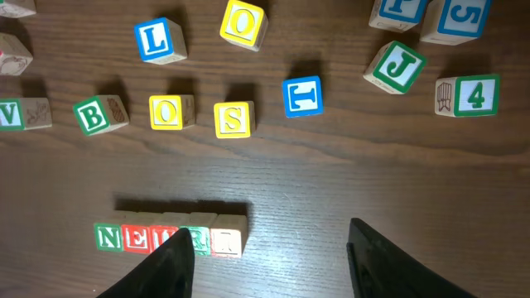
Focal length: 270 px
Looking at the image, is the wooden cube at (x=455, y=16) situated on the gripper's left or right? Right
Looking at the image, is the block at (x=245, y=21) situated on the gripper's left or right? Left
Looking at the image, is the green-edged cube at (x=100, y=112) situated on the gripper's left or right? Left
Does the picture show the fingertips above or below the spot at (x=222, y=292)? Above
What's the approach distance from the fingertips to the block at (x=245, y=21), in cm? 16.1 centimeters
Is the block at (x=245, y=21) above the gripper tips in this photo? Yes
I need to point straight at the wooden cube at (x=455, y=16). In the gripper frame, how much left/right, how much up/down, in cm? Right by 13.8 centimeters; up by 7.7 centimeters
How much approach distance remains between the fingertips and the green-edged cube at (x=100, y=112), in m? 0.161 meters
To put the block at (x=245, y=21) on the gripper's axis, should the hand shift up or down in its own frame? Up
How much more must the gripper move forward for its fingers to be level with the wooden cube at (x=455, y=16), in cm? 14.1 centimeters
